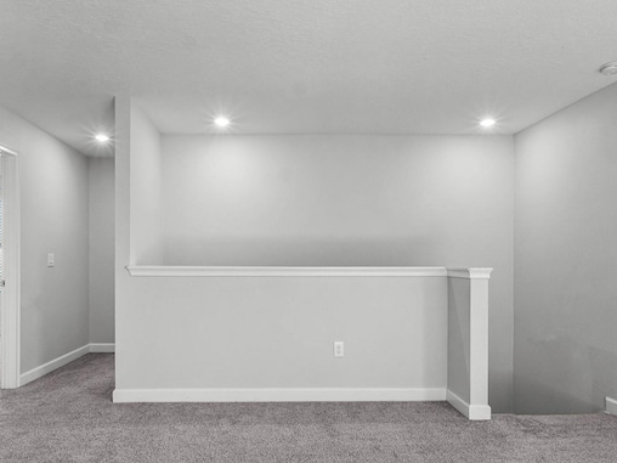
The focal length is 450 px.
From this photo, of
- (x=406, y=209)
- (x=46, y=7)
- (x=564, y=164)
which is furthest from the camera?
(x=406, y=209)

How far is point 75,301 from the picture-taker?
481 centimetres

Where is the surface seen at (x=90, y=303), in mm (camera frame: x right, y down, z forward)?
(-2586, 850, 5167)

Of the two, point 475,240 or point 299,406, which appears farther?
point 475,240

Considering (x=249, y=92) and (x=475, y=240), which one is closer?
(x=249, y=92)

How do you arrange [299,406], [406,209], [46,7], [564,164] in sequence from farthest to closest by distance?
[406,209], [564,164], [299,406], [46,7]

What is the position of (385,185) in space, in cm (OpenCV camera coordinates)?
(77, -46, 467)

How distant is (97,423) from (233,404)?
0.95m

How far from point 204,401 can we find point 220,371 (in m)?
0.25

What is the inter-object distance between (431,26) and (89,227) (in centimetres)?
434

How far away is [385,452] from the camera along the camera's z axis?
97.1 inches

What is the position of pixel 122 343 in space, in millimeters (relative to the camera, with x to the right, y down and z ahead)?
(-1427, 855, 3334)

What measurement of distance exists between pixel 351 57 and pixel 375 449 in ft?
7.59

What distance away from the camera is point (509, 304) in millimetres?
4644

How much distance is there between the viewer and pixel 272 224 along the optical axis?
15.0 ft

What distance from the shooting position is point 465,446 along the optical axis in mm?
2577

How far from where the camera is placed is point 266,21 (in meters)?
2.39

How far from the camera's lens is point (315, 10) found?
7.53ft

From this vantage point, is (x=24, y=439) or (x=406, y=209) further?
(x=406, y=209)

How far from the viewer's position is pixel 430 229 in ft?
15.3

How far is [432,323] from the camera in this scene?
11.6ft

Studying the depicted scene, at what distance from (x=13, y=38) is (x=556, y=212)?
411 cm

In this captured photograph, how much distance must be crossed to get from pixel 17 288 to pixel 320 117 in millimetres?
3007
